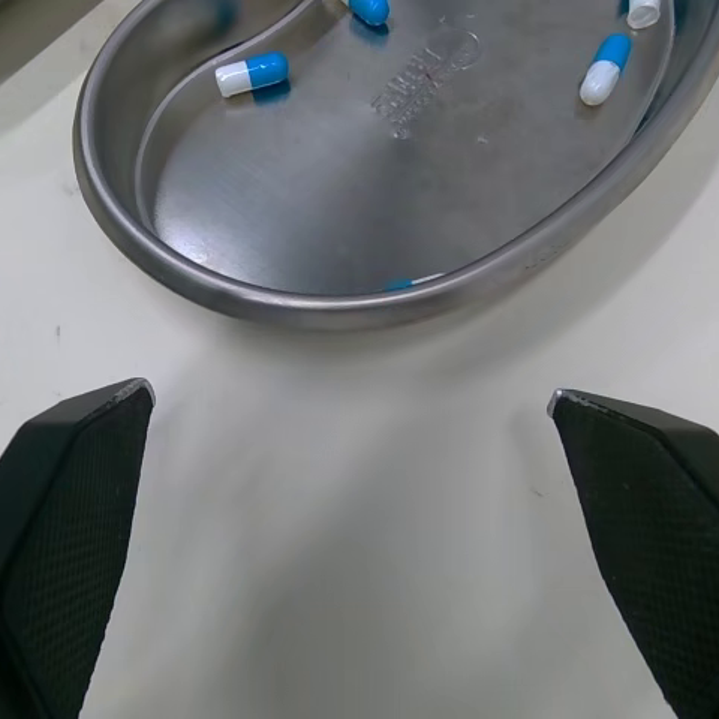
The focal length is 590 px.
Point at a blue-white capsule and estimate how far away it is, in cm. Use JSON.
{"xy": [255, 74], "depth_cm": 15.3}
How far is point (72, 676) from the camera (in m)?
0.067
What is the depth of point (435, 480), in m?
0.121
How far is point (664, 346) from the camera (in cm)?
12.4
